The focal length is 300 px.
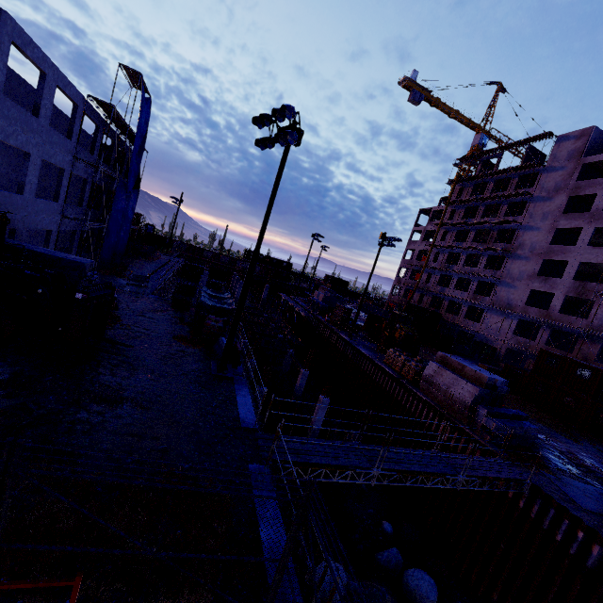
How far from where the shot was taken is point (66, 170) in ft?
64.4

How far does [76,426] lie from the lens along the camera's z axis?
315 inches

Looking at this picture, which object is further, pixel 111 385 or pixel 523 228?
pixel 523 228

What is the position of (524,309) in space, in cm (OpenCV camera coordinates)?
(2855, 103, 3862)

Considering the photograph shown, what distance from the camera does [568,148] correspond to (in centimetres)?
3862

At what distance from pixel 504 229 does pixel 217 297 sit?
143 feet

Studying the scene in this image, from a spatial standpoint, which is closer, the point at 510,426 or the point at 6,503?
the point at 6,503

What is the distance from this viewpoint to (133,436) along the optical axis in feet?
27.0

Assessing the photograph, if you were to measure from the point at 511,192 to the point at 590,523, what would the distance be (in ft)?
143

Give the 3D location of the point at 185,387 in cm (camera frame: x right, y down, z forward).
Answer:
(-450, 334, 1166)

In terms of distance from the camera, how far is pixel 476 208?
173 ft

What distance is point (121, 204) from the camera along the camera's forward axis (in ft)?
87.3

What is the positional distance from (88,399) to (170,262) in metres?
40.6

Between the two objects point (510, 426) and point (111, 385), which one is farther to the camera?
point (510, 426)

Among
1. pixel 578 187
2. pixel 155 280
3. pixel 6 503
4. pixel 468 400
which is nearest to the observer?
pixel 6 503

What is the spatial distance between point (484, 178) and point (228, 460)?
58.0m

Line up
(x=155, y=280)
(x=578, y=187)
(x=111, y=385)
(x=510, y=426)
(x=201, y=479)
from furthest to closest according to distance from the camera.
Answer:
(x=578, y=187) > (x=155, y=280) > (x=510, y=426) > (x=111, y=385) > (x=201, y=479)

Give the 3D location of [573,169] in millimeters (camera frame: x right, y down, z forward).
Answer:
(33780, -16451, 37469)

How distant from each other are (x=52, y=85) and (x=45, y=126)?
2.11 m

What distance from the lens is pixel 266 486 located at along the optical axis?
8008 mm

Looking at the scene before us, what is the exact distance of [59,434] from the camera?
24.8 ft

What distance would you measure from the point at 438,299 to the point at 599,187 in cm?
2575

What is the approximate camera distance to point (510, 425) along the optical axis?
52.6ft
